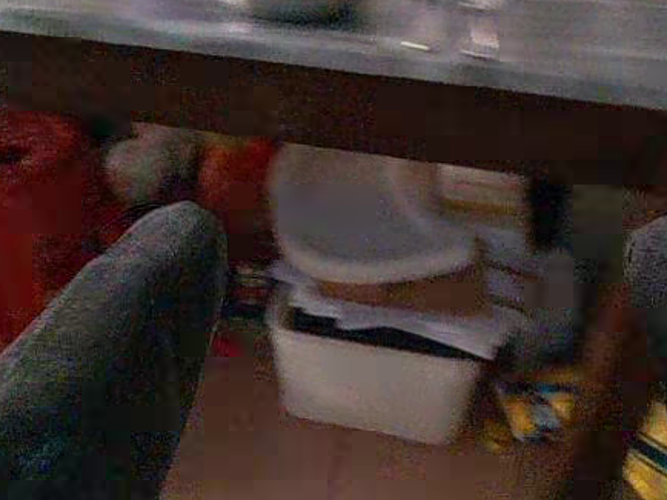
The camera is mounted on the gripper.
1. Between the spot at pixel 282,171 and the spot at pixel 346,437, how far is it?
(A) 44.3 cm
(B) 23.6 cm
(A) 44.3 cm
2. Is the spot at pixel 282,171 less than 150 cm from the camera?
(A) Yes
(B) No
(A) Yes
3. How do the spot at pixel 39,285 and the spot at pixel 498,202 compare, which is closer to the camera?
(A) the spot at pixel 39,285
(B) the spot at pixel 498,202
(A) the spot at pixel 39,285
